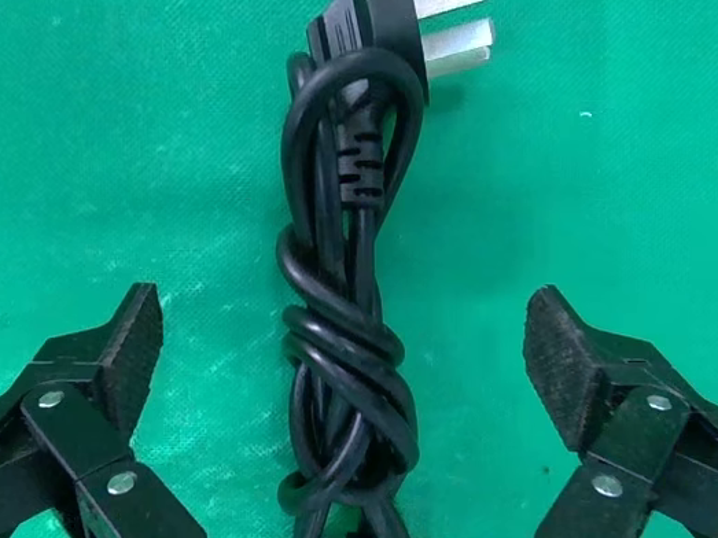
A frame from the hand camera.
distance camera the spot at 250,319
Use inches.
7.5 inches.
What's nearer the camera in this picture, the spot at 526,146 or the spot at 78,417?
The spot at 78,417.
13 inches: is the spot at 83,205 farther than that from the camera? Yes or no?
No.
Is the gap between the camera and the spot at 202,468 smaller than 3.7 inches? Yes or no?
No.
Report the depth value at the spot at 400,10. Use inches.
6.0 inches.
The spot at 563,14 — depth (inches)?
7.6 inches.
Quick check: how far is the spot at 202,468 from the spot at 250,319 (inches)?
2.1 inches.
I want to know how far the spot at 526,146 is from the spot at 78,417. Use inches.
6.1 inches.
